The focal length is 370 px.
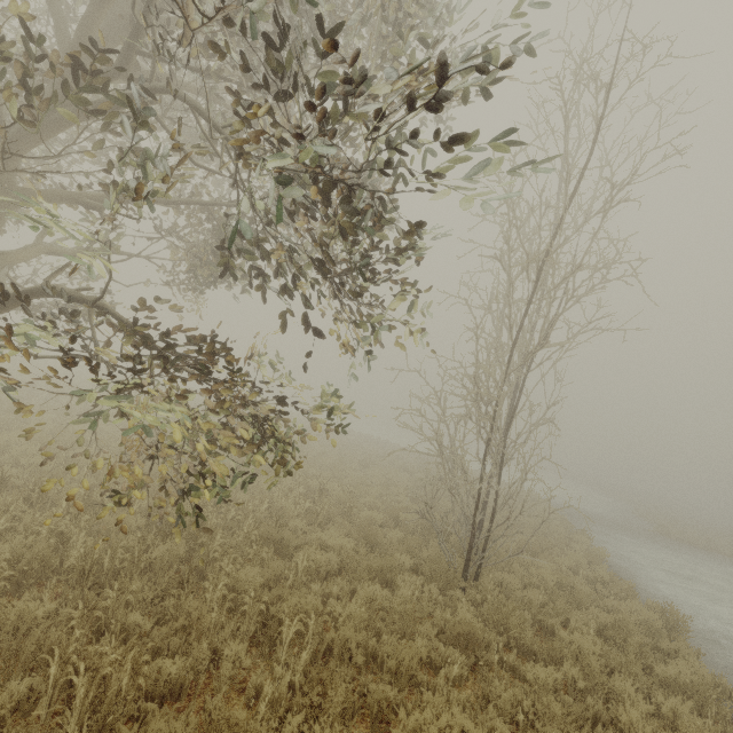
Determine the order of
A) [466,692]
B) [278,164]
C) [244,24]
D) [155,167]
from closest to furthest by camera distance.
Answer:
[278,164] < [244,24] < [155,167] < [466,692]

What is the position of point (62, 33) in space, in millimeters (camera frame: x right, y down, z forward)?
(-5082, -5560, 6125)

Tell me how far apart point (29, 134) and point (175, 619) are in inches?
292

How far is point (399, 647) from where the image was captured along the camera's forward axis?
493 cm

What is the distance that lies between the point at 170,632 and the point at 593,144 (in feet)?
28.7

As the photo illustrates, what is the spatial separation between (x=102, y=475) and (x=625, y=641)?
11.7 m

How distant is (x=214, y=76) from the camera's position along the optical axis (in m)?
5.21

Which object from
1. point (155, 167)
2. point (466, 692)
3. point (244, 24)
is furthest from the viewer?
point (466, 692)

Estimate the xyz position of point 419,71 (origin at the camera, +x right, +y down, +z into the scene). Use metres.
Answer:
(0.47, -2.59, 3.21)

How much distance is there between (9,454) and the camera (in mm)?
8969

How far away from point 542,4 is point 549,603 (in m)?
10.3

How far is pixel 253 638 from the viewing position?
522 cm

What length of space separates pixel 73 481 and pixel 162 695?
6542 mm

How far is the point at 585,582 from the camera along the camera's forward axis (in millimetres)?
10359

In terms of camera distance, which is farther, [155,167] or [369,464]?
[369,464]

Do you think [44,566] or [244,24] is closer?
[244,24]

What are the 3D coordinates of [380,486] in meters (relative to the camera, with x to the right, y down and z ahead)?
(0.60, 5.02, 15.38)

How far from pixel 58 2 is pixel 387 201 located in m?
6.83

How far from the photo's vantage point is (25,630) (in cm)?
403

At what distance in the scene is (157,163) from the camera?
2.84 meters

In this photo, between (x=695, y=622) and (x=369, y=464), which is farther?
(x=369, y=464)

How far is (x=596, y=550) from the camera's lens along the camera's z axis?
13.4 meters
